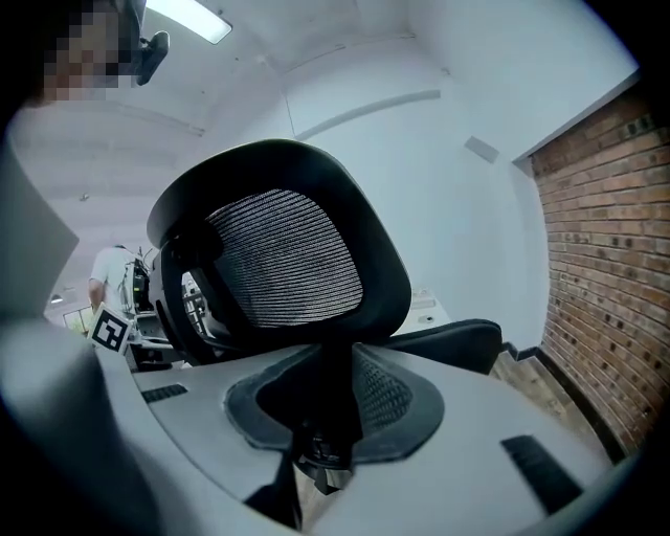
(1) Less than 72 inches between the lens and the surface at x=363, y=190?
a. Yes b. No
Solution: a. Yes
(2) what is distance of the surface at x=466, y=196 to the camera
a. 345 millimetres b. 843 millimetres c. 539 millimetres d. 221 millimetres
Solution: b. 843 millimetres
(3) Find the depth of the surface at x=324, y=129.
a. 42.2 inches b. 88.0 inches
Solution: a. 42.2 inches
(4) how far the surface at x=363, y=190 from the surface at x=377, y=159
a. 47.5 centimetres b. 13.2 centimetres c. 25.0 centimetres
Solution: c. 25.0 centimetres
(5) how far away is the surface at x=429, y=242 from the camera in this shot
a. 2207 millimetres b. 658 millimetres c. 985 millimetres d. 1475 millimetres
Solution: c. 985 millimetres
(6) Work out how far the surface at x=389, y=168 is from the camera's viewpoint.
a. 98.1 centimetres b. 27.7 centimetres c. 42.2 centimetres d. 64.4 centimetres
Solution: a. 98.1 centimetres
